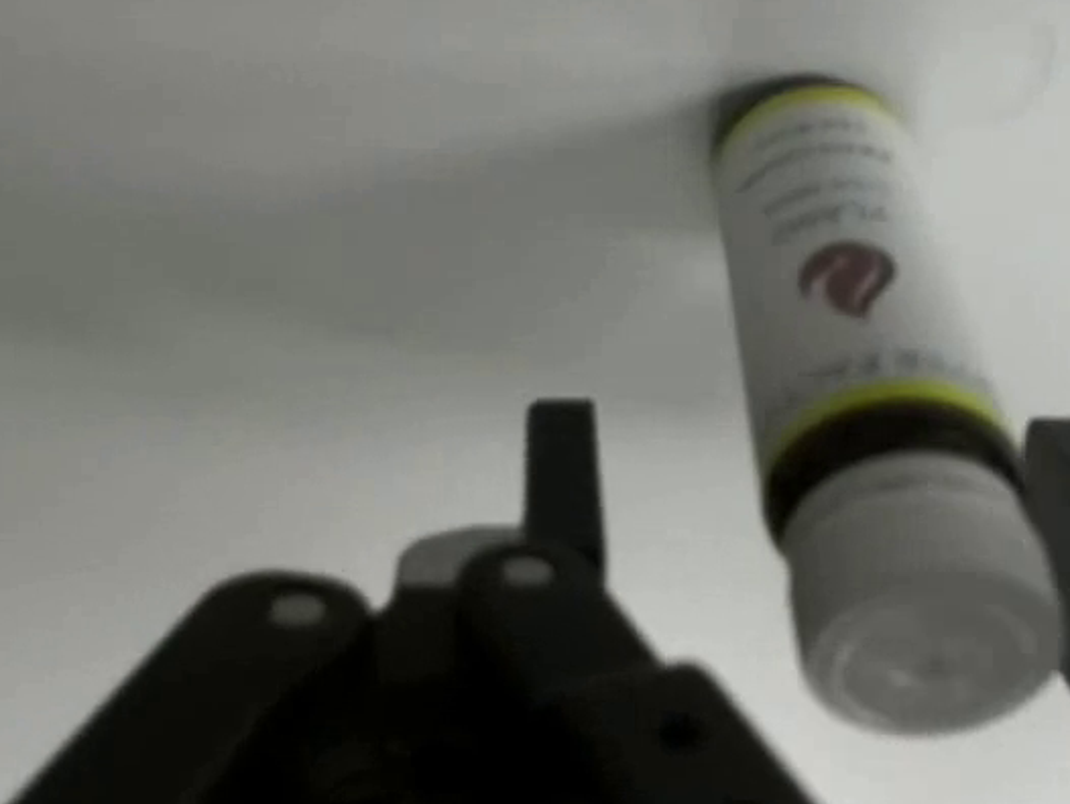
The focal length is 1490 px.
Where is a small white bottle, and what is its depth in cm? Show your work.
Location: (885, 446)
Edges: (753, 434), (984, 376)
Span in pixels = √((984 − 753)² + (434 − 376)²) = 238 px
Physical span ≈ 2.0 cm
Distance from the camera = focal length × physical span ÷ span in pixels = 1490 × 2.0 ÷ 238 = 12.5 cm
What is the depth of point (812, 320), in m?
0.135
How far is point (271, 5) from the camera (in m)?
0.168
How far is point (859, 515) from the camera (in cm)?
11.9
